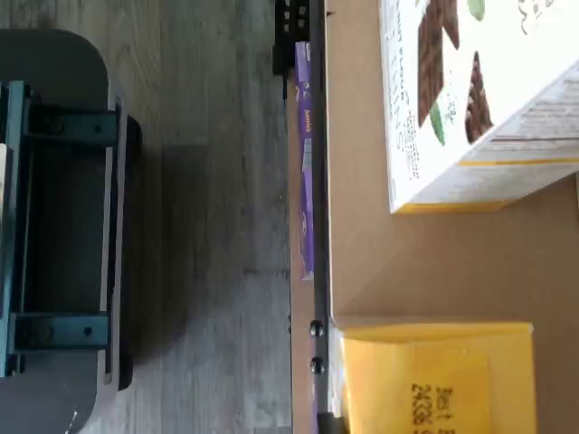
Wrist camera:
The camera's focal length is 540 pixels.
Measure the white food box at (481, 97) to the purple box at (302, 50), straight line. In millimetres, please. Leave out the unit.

647

